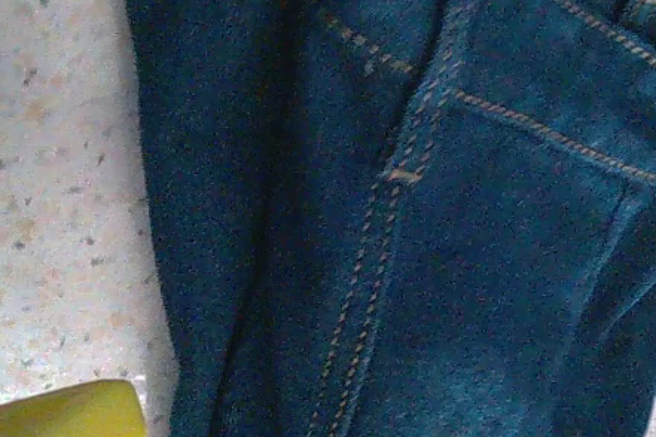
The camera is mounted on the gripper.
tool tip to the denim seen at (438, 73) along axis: 6.8 cm
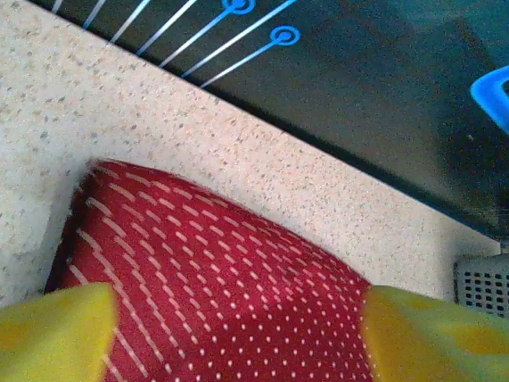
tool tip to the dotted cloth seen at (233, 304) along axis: 10.1 cm
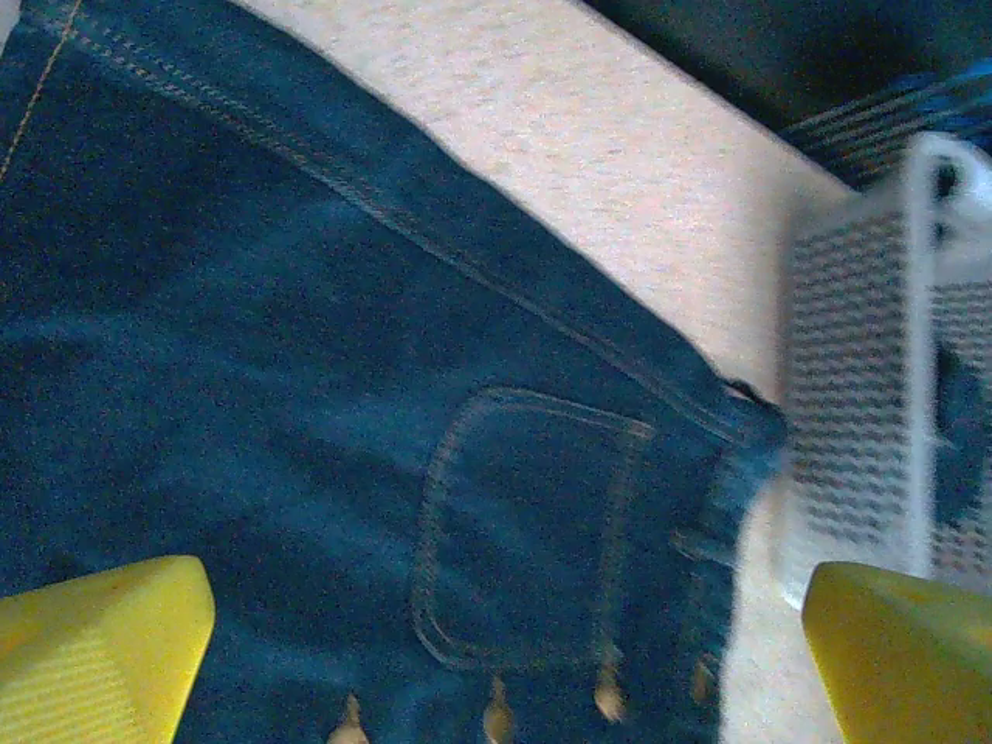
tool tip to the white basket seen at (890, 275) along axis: 28.7 cm
